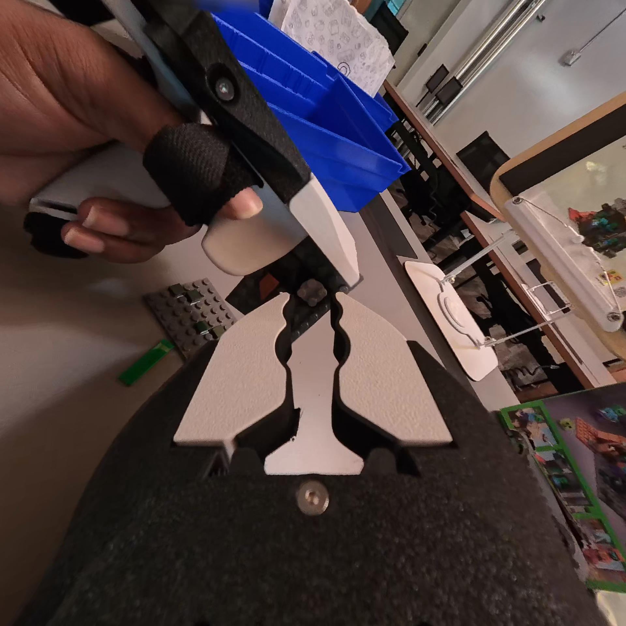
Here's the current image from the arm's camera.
The spot at x=483, y=70 and the spot at x=617, y=0: distance in meters?
Answer: 1.28 meters
The spot at x=617, y=0 closer than the spot at x=116, y=119?
Answer: No
How far away from the viewer does the spot at x=144, y=106 sit in meters?
Answer: 0.08 meters
The spot at x=576, y=333 — depth in meters?
Answer: 1.53 meters
Give the depth of the spot at x=446, y=125 relative to the camera. Give it in meters.
Answer: 4.24 meters
